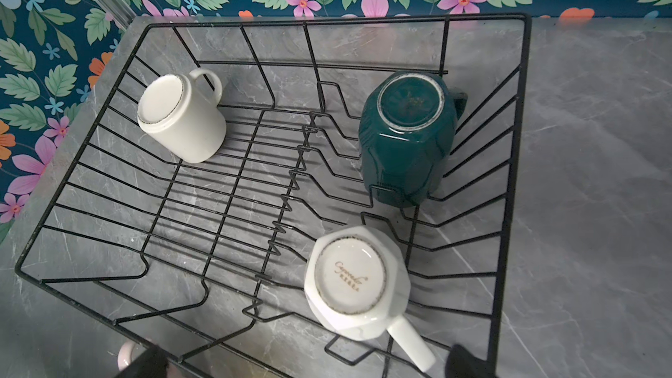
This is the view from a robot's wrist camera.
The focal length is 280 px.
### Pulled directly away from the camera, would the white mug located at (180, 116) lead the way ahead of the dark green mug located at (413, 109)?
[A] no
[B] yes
B

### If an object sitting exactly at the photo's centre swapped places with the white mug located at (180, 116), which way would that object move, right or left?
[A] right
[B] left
B

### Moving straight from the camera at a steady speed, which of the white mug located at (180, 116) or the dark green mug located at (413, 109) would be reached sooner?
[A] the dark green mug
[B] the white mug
A

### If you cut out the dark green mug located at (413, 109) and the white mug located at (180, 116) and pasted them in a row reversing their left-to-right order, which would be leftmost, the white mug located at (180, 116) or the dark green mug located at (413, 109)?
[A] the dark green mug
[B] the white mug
A

